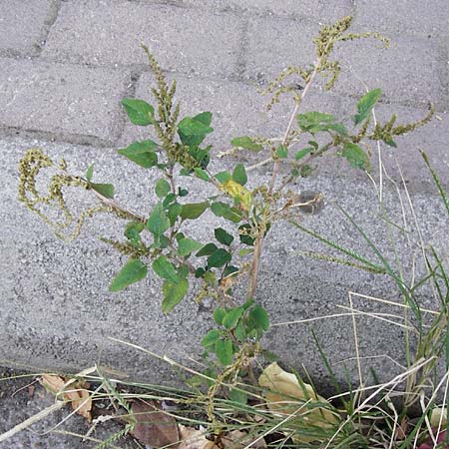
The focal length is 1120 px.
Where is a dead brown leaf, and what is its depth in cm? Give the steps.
Pixel: (70, 393)
Opposite edges: (43, 375), (91, 408)
Size in pixels = sqrt((91 - 43)^2 + (408 - 375)^2) = 58 px
Actual size ≈ 5.2 cm
Depth = focal length * actual size / size in pixels = 1120 * 5.2 / 58 = 100.4 cm
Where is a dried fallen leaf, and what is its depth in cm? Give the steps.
Pixel: (288, 404)
Opposite edges: (262, 372), (329, 428)
Size in pixels = sqrt((329 - 262)^2 + (428 - 372)^2) = 87 px
Actual size ≈ 7.6 cm
Depth = focal length * actual size / size in pixels = 1120 * 7.6 / 87 = 97.8 cm
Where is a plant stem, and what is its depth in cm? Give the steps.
Pixel: (273, 182)
Opposite edges: (247, 295), (319, 58)
Size in pixels = sqrt((319 - 247)^2 + (295 - 58)^2) = 248 px
Actual size ≈ 20.3 cm
Depth = focal length * actual size / size in pixels = 1120 * 20.3 / 248 = 91.7 cm
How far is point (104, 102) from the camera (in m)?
1.25
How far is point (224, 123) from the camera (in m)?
1.25
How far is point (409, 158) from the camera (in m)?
1.22
